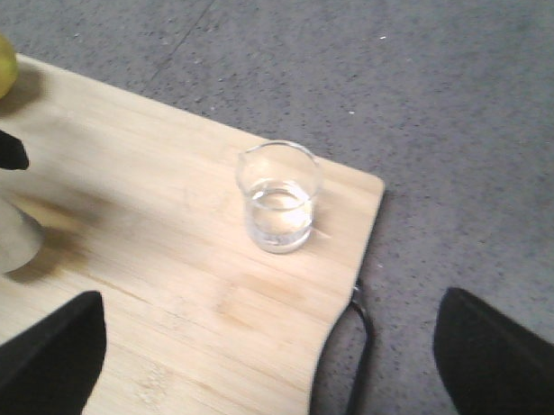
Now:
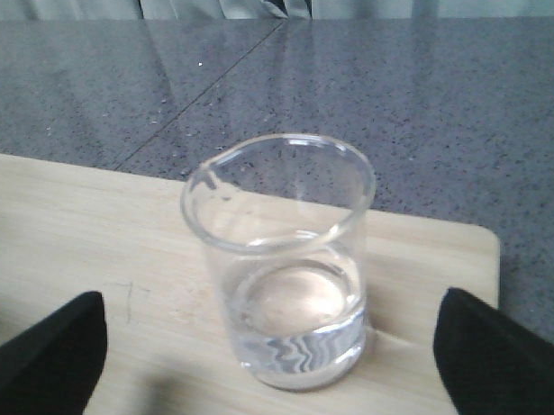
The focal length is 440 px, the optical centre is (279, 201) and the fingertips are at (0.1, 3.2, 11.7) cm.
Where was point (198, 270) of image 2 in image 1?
[222, 185]
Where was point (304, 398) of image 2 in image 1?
[279, 256]
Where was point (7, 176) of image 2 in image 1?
[73, 93]
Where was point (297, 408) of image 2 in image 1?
[275, 260]
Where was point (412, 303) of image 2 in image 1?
[333, 217]
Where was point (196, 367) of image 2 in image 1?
[228, 238]
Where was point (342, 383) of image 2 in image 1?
[297, 252]
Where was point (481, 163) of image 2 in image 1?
[393, 123]
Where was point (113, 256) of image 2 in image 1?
[169, 169]
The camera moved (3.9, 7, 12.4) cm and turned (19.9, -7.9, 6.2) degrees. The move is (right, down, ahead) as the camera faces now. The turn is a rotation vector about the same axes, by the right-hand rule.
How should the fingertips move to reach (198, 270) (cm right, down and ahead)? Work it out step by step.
In image 1: (222, 185)
Lens distortion: small
With the camera's turn undone = (222, 185) rotated by (-19.9, 7.9, -6.2) degrees = (289, 345)
Disparity in x = 289 - 198 = 91 px
Pixels from centre = 289 - 279 = 10 px
Depth = (focal length × move right - pixels from centre × move ahead) / disparity = (440 × 3.9 - 10 × 12.4) / 91 = (1716 - 124) / 91 = 1592 / 91 = 17.5 cm
Right of the camera = (x - centre x) × depth / focal length = (198 - 279) × 17.5 / 440 = -3.2 cm
Down from the camera = (y - centre y) × depth / focal length = (270 - 201) × 17.5 / 440 = 2.7 cm
Offset = (right, down, depth) - fingertips = (-3.2, 2.7, 17.5) - (0.1, 3.2, 11.7) = (-3.3, -0.5, 5.8) cm
Would closing now pinch that exact spot? no
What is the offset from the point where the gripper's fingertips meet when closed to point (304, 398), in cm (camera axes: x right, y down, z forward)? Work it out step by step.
In image 1: (279, 256)
Lens distortion: small
With the camera's turn undone = (279, 256) rotated by (-19.9, 7.9, -6.2) degrees = (360, 423)
Disparity in x = 360 - 304 = 56 px
Pixels from centre = 360 - 279 = 81 px
Depth = (focal length × move right - pixels from centre × move ahead) / disparity = (440 × 3.9 - 81 × 12.4) / 56 = (1716 - 1004.4) / 56 = 711.6 / 56 = 12.7 cm
Right of the camera = (x - centre x) × depth / focal length = (304 - 279) × 12.7 / 440 = 0.7 cm
Down from the camera = (y - centre y) × depth / focal length = (398 - 201) × 12.7 / 440 = 5.7 cm
Offset = (right, down, depth) - fingertips = (0.7, 5.7, 12.7) - (0.1, 3.2, 11.7) = (0.6, 2.5, 1.0) cm
Would closing now pinch that exact spot? no
